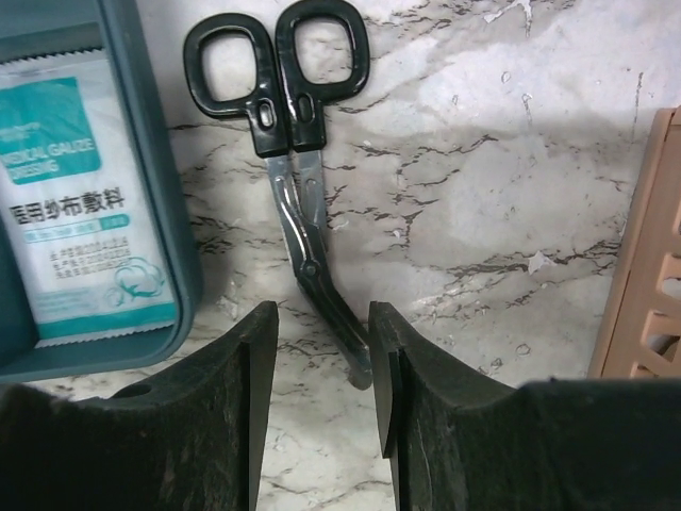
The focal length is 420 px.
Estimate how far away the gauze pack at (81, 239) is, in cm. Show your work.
Real size ≈ 10.2 cm
Edge pixels: (33, 59), (108, 337)
Size in pixels = √((108 - 33)² + (337 - 59)²) = 288 px
Depth = focal length · real size / size in pixels = 420 · 10.2 / 288 = 14.9 cm
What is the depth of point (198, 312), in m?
0.17
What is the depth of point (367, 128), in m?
0.15
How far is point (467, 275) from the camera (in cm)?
16.3
